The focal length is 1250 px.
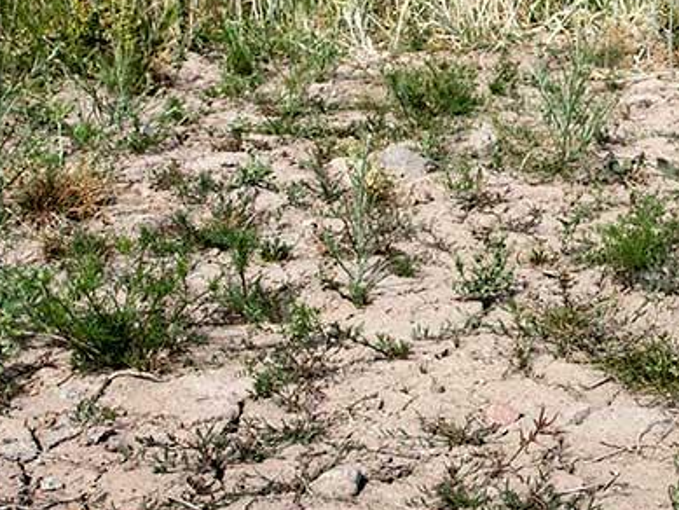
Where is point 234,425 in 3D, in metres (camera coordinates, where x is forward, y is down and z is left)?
(2.47, 0.31, 0.19)

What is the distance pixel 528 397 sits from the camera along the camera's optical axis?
97.7 inches

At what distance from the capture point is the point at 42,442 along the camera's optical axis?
8.11ft

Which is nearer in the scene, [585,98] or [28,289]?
[28,289]

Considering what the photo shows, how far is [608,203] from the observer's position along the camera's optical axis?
10.8ft

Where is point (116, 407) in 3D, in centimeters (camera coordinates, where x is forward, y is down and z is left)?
(256, 29, 41)

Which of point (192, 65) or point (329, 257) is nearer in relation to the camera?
point (329, 257)

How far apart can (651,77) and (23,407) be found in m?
2.54

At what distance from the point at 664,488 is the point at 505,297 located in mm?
786

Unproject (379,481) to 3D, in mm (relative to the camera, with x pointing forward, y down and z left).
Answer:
(2273, 395, -78)

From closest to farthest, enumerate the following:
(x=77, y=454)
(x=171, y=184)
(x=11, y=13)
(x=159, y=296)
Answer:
(x=77, y=454) < (x=159, y=296) < (x=171, y=184) < (x=11, y=13)

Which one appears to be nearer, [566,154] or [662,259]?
[662,259]

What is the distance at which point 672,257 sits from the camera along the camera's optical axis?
2.98 metres

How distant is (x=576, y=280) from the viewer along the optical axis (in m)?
2.93

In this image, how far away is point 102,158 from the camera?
12.0ft

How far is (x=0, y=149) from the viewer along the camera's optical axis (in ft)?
12.0

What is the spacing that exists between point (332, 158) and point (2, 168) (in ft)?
2.87

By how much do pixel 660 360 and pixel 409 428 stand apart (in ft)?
1.76

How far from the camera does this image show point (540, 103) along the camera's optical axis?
4.04 m

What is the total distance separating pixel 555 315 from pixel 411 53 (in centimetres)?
214

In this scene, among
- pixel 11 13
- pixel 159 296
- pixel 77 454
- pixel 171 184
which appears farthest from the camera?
pixel 11 13

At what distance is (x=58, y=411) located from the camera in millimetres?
2569

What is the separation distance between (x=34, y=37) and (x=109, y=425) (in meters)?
2.21
